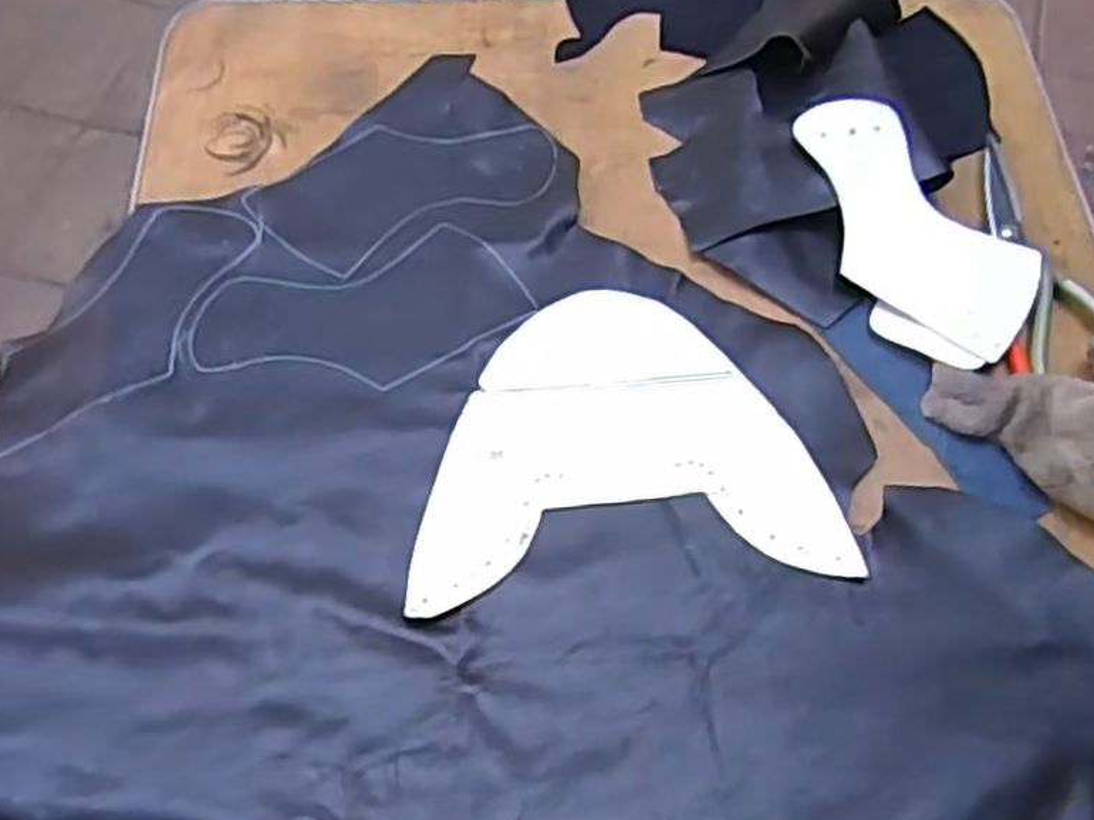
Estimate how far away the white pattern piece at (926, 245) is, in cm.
56.4
